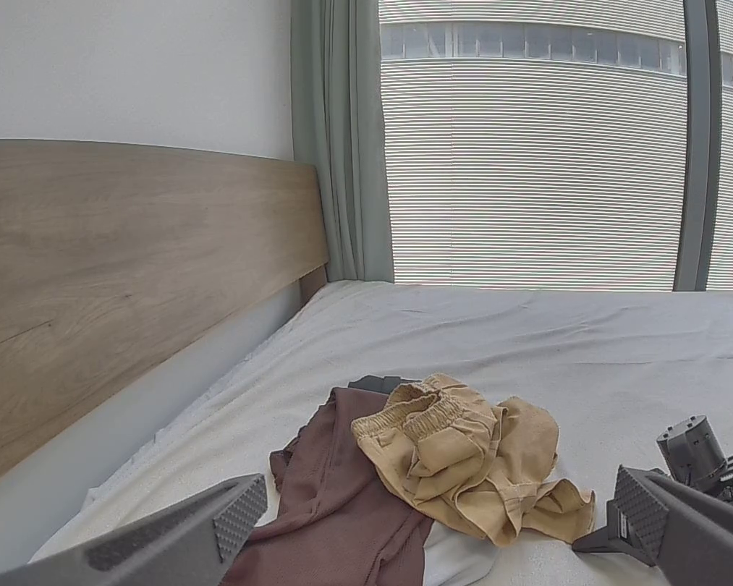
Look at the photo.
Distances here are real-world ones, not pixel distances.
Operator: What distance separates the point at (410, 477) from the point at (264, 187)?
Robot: Taking depth into account, the point at (410, 477) and the point at (264, 187) are 918 mm apart.
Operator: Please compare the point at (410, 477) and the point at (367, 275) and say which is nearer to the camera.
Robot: The point at (410, 477) and the point at (367, 275) differ in depth, and the closer of them is the point at (410, 477).
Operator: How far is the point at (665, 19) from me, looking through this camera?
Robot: In camera coordinates, the point at (665, 19) has a depth of 1080 mm.
